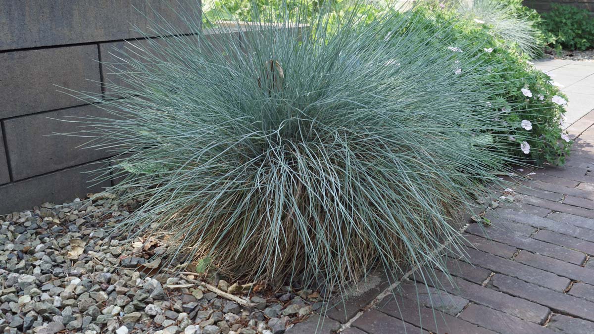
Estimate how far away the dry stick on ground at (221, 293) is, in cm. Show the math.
Endpoints: (180, 274), (254, 306)
True span: about 35.6 cm
Apparent span = sqrt((254 - 180)^2 + (306 - 274)^2) = 81 px
Focal length: about 530 px
Distance = focal length * true span / apparent span = 530 * 35.6 / 81 = 232.9 cm
